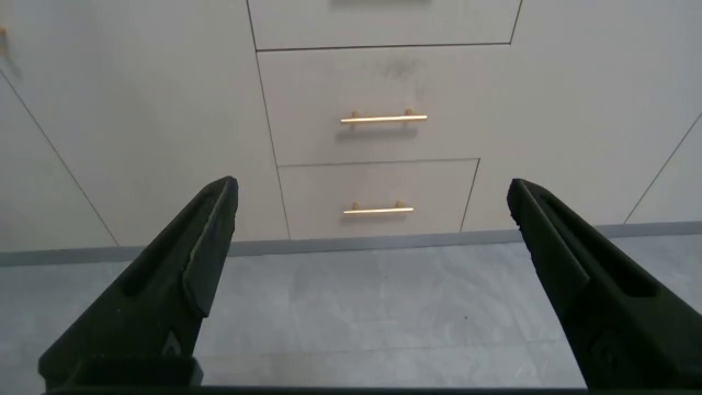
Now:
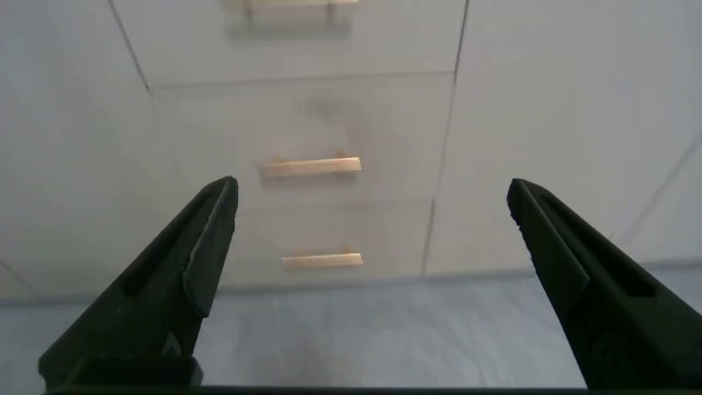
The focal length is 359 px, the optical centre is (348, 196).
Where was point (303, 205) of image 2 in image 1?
[367, 161]
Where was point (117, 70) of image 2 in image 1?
[240, 31]
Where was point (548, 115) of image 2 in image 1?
[583, 82]
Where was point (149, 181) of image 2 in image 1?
[242, 133]
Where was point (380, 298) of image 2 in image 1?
[421, 255]
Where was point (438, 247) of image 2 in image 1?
[476, 207]
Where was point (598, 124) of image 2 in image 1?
[623, 92]
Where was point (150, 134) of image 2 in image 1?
[253, 89]
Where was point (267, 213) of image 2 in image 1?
[335, 167]
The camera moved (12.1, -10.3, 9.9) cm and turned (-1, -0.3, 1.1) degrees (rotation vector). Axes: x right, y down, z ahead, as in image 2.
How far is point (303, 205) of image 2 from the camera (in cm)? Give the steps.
Same point in image 1: (367, 161)
Lens distortion: small
Without the rotation = (367, 161) rotated by (1, 0.3, -1.1) degrees = (368, 154)
Shift in x = 368 - 303 = 65 px
Pixels from centre = 368 - 348 = 20 px
Depth = (focal length * move right - pixels from centre * move ahead) / shift = (359 * 12.1 - 20 * 9.9) / 65 = (4343.9 - 198) / 65 = 4145.9 / 65 = 63.8 cm
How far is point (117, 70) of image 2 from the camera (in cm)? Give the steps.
Same point in image 1: (240, 31)
Lens distortion: small
Without the rotation = (240, 31) rotated by (1, 0.3, -1.1) degrees = (238, 26)
Shift in x = 238 - 117 = 121 px
Pixels from centre = 238 - 348 = -110 px
Depth = (focal length * move right - pixels from centre * move ahead) / shift = (359 * 12.1 - (-110) * 9.9) / 121 = (4343.9 - (-1089)) / 121 = 5432.9 / 121 = 44.9 cm
